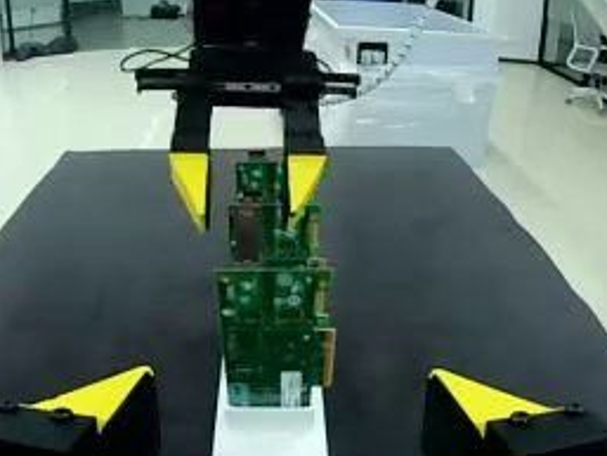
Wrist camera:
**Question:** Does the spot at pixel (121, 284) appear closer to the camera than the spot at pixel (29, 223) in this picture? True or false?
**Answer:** True.

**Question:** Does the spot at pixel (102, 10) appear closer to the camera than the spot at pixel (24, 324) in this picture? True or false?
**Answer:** False.

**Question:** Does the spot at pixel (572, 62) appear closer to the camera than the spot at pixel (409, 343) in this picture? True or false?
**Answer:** False.

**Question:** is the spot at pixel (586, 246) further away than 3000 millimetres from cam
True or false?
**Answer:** False.

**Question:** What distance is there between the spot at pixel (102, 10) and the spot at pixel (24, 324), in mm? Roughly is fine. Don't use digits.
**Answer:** Five thousand seven hundred six millimetres.

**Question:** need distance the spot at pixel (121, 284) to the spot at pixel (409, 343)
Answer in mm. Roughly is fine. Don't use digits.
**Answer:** Two hundred ninety-seven millimetres.

